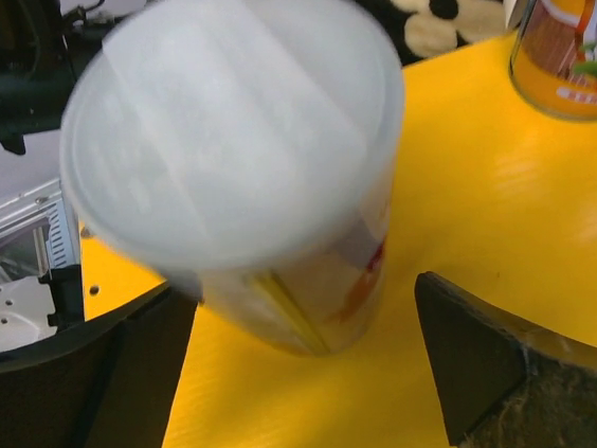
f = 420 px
distance point (293, 12) to point (270, 95) (cm) ... 2.3
point (247, 3) distance from viewpoint (cm) ... 9.0
Euclidean distance point (444, 406) to point (35, 301) (cm) ... 41.3
